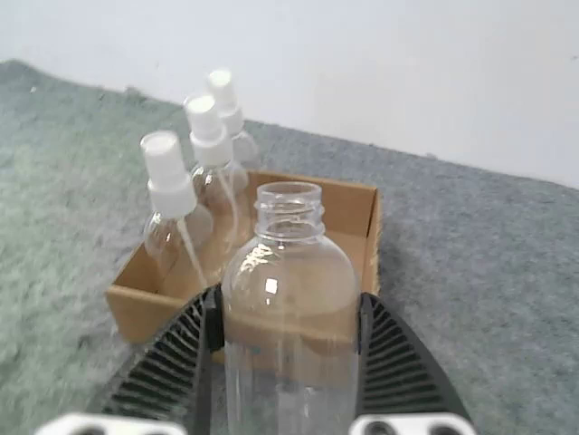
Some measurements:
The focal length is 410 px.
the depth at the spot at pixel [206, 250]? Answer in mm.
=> 256
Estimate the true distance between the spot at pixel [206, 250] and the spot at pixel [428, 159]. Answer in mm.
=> 311
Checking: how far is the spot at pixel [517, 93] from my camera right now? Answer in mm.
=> 406
